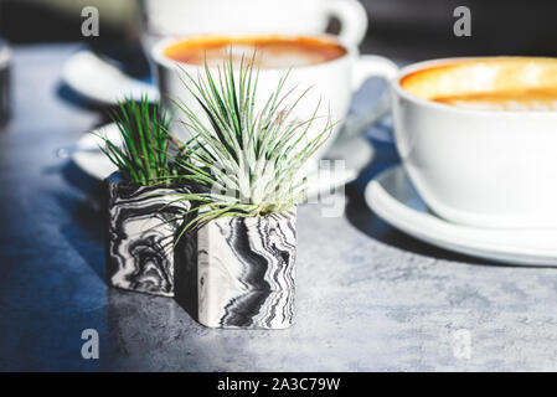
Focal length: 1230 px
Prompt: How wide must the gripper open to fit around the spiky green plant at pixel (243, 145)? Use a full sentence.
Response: The physical width of the spiky green plant at pixel (243, 145) comes out to 6.8 centimeters.

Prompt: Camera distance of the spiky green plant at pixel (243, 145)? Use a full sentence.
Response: The range from the camera to the spiky green plant at pixel (243, 145) is 52.3 centimeters.

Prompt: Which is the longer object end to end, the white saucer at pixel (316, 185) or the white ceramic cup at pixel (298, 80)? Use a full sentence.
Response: By real-world size, the winner out of the white saucer at pixel (316, 185) and the white ceramic cup at pixel (298, 80) is the white saucer.

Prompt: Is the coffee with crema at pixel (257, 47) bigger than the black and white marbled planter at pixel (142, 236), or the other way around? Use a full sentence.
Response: Out of the coffee with crema at pixel (257, 47) and the black and white marbled planter at pixel (142, 236), the one that is bigger in person is the coffee with crema.

